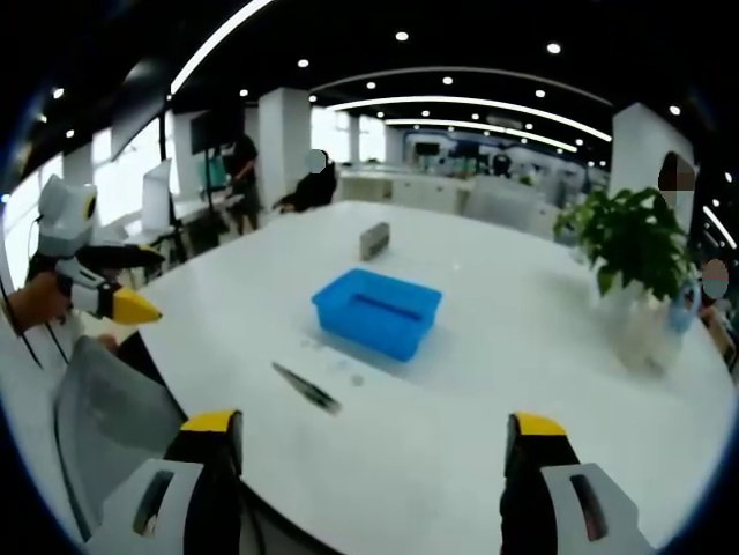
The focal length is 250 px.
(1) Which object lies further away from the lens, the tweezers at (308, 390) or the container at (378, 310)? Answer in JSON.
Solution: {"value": "container"}
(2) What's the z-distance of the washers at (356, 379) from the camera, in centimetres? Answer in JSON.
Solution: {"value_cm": 29.7}
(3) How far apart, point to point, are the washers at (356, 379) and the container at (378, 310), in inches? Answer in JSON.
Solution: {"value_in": 6.0}
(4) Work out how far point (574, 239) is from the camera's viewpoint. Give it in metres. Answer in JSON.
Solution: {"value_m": 2.540}
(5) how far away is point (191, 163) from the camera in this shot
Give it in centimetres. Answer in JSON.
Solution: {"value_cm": 273.8}
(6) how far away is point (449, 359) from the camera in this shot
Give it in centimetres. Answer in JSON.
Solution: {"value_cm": 32.7}
